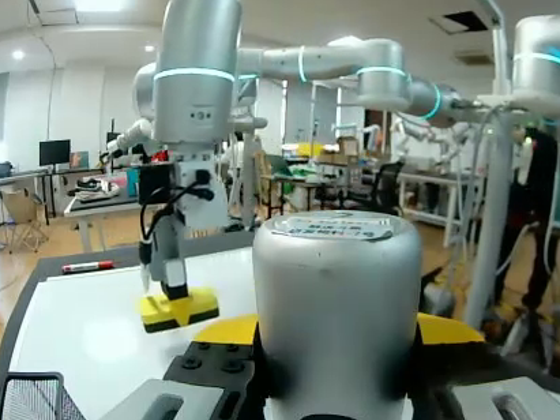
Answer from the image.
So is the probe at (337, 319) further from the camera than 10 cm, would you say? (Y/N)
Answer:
N.
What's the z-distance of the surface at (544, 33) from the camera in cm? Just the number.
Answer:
25.8
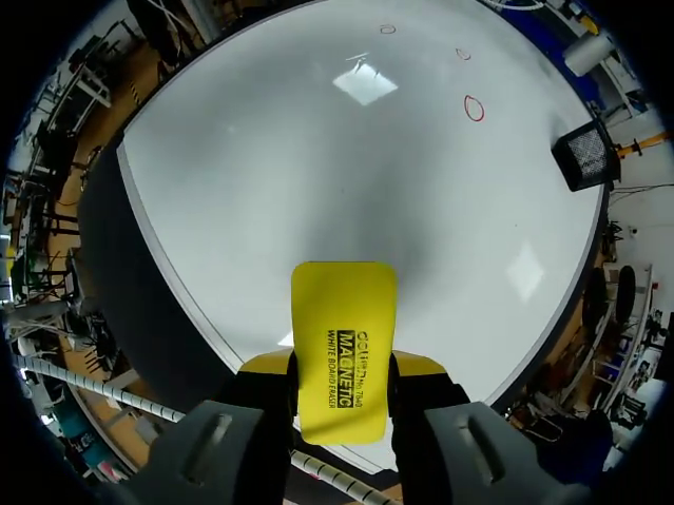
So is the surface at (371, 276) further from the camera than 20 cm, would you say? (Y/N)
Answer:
N.
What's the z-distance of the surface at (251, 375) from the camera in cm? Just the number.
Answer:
7.9
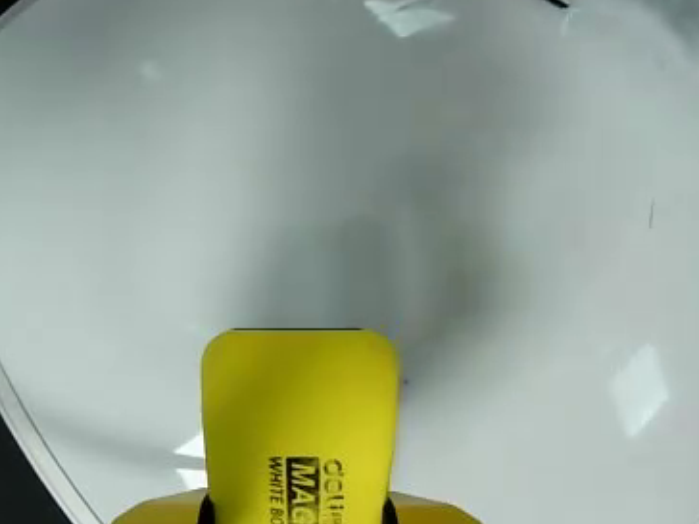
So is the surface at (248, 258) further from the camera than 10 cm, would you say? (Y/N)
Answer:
Y.
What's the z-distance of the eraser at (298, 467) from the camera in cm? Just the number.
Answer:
8.9
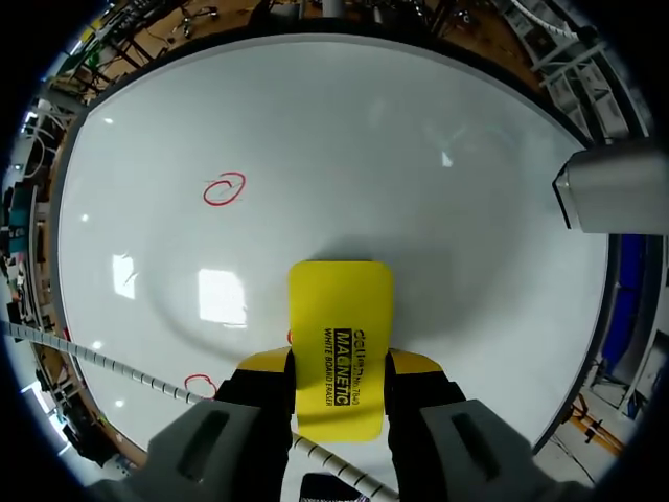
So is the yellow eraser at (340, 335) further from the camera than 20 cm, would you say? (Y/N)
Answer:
N.
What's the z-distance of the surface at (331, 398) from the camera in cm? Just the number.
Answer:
9.4
